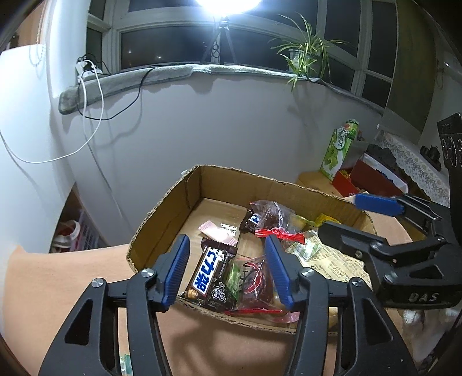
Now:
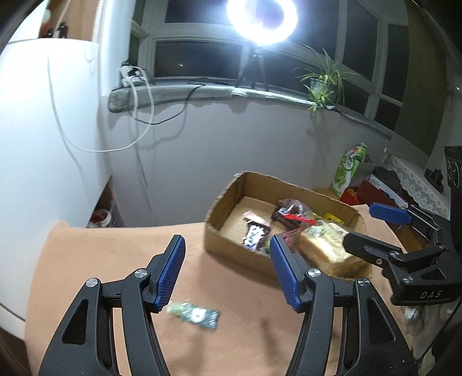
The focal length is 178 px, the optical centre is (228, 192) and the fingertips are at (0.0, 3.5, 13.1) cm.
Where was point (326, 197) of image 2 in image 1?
[318, 192]
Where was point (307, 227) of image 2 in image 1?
[291, 245]
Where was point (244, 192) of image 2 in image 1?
[202, 192]
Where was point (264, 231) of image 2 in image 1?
[226, 254]
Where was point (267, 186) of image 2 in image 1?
[231, 183]
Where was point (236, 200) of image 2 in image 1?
[192, 205]
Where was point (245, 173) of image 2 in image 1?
[199, 168]
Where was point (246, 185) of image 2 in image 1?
[203, 184]
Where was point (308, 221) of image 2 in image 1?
[293, 237]
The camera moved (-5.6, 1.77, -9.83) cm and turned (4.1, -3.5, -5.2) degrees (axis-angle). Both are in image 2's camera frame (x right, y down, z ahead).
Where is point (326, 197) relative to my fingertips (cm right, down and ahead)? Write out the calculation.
In image 1: (318, 192)
Lens distortion: large, but it mostly cancels out here
With the camera's turn undone = (318, 192) rotated by (-4.1, 3.5, 5.2) degrees = (332, 214)
Parallax in y = 214 - 197 = 17 px
Pixels from centre = 214 - 192 = 22 px
Depth = (focal length * move down - pixels from centre * move ahead) / parallax = (178 * 1.77 - 22 * (-9.83)) / 17 = (315.06 - (-216.26)) / 17 = 531.32 / 17 = 31.3 cm
Right of the camera ≈ 19.4 cm
Down from the camera ≈ 1.0 cm
From the fingertips = (right, down, depth) - fingertips = (19.4, 1.0, 31.3) - (0.0, 3.5, 13.1) = (19.4, -2.5, 18.2) cm
Would the fingertips close on that exact spot? no
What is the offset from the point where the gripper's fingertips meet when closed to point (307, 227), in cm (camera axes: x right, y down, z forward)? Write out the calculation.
In image 1: (291, 245)
Lens distortion: small
With the camera's turn undone = (291, 245) rotated by (-4.1, 3.5, 5.2) degrees = (299, 267)
Parallax in y = 267 - 227 = 40 px
Pixels from centre = 267 - 192 = 75 px
Depth = (focal length * move down - pixels from centre * move ahead) / parallax = (178 * 1.77 - 75 * (-9.83)) / 40 = (315.06 - (-737.25)) / 40 = 1052.31 / 40 = 26.3 cm
Right of the camera ≈ 12.8 cm
Down from the camera ≈ 5.7 cm
From the fingertips = (right, down, depth) - fingertips = (12.8, 5.7, 26.3) - (0.0, 3.5, 13.1) = (12.8, 2.2, 13.2) cm
Would the fingertips close on that exact spot? no
